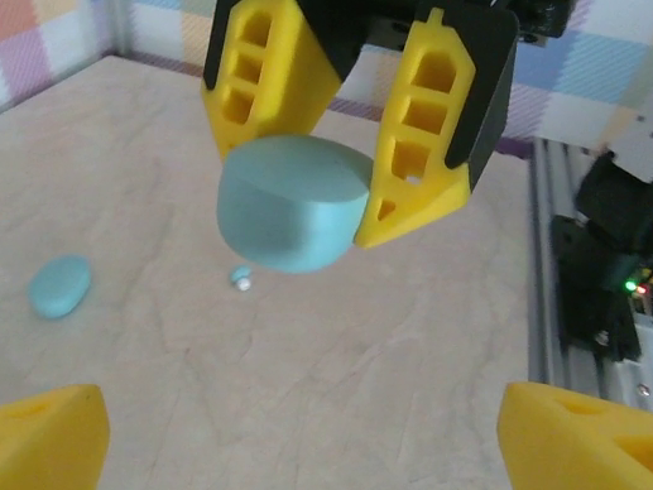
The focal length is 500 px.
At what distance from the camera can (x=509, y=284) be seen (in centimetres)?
52.6

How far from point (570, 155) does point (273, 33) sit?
0.722 meters

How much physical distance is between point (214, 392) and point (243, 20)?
313 millimetres

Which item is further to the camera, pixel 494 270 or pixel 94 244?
pixel 494 270

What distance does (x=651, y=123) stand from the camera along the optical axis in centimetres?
40.9

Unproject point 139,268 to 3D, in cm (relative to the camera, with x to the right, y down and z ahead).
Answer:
(-18.3, 2.3, 47.6)

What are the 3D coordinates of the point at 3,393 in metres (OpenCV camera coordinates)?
(-0.244, 0.112, 0.363)

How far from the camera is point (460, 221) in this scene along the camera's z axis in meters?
0.597

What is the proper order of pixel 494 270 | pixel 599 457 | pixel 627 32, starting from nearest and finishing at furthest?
pixel 599 457 → pixel 494 270 → pixel 627 32

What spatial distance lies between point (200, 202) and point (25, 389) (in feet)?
0.869

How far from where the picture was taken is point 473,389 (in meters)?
0.425

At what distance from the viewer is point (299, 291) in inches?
18.92

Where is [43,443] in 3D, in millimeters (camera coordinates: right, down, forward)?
(-41, 29, 70)

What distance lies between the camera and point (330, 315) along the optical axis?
46.4 centimetres

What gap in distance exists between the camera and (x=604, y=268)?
49.8 centimetres

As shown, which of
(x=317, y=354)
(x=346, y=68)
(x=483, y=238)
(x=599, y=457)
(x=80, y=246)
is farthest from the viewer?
(x=483, y=238)

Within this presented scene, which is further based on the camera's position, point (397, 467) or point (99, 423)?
point (397, 467)

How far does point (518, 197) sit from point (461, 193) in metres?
0.560

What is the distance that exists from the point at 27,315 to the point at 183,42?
608 millimetres

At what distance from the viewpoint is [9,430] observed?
7.0 centimetres

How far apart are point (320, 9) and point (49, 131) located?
60.6cm

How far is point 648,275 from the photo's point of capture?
1.699 feet

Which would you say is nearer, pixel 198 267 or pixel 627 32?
pixel 198 267
